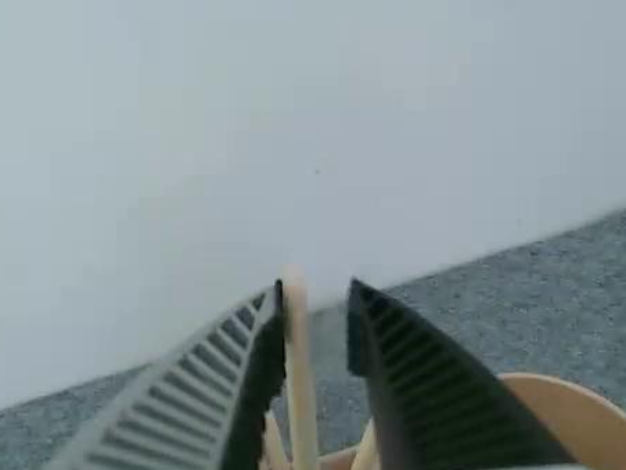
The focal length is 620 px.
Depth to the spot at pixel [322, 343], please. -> About 49.9 cm.
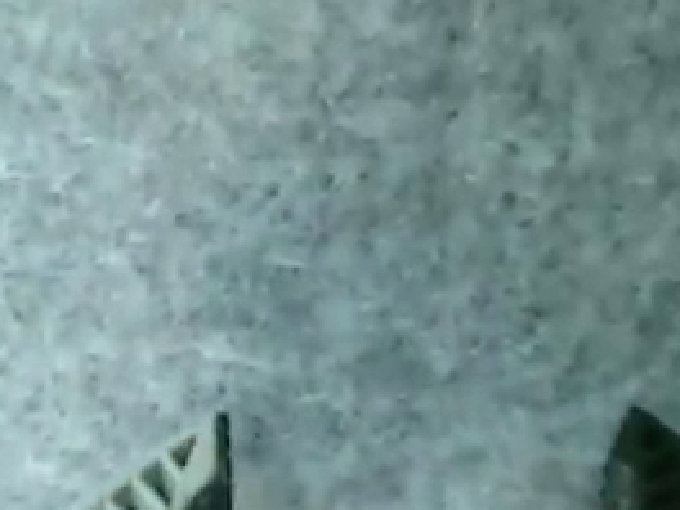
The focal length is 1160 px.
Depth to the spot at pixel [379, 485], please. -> About 12.7 cm.
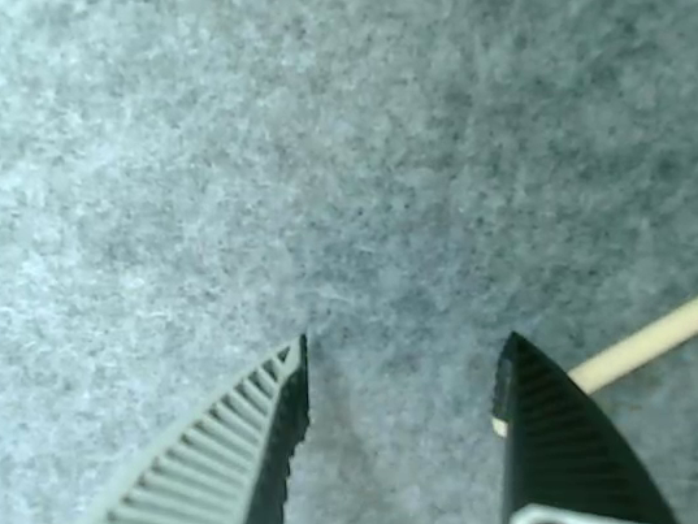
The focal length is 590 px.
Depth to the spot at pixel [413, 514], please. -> About 13.5 cm.
